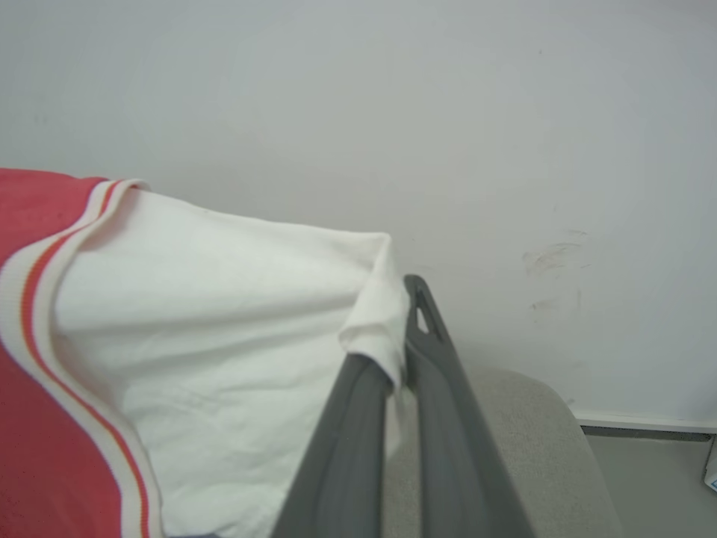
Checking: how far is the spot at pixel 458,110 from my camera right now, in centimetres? 42.9 cm
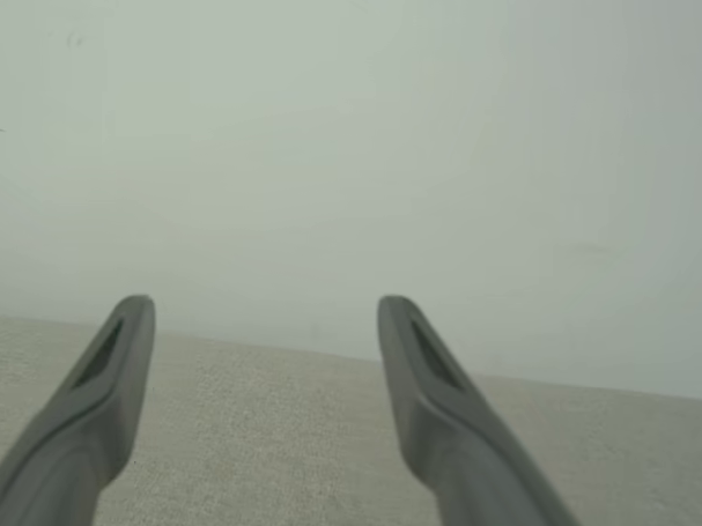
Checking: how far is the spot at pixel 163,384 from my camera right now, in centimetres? 39.6 cm
